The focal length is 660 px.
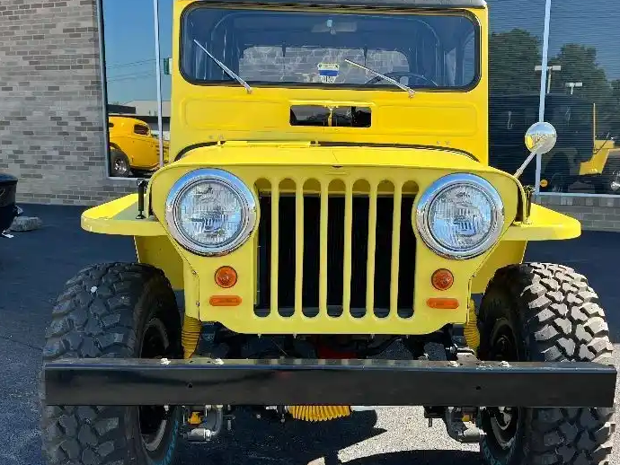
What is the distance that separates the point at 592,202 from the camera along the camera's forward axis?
8.63m

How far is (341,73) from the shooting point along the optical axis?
3.38 metres

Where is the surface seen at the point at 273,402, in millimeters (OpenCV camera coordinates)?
(-113, 531, 2063)

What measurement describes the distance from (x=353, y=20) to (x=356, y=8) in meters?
0.06

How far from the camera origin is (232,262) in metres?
2.29

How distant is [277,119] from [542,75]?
21.1 feet

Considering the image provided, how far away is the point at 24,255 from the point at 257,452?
5.43m

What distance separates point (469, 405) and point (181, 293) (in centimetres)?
346

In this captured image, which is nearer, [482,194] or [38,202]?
[482,194]

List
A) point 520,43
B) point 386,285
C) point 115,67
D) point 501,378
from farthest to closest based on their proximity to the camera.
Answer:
point 115,67, point 520,43, point 386,285, point 501,378

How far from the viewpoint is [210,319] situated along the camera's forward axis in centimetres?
235

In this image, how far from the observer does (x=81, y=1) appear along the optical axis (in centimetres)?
1077

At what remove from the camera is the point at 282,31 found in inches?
137

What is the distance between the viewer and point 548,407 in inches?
82.3

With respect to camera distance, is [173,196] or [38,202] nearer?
[173,196]

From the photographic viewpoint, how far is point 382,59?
11.2 ft

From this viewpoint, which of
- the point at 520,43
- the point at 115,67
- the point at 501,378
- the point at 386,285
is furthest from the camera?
the point at 115,67

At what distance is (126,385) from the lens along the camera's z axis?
205 cm

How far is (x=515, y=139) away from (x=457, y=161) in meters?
6.89

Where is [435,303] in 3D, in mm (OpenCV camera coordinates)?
(448, 255, 2346)

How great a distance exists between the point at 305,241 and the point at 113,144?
30.8ft

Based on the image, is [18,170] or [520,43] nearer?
[520,43]

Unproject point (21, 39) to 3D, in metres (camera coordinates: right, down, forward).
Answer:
(-4.71, -3.14, 11.25)
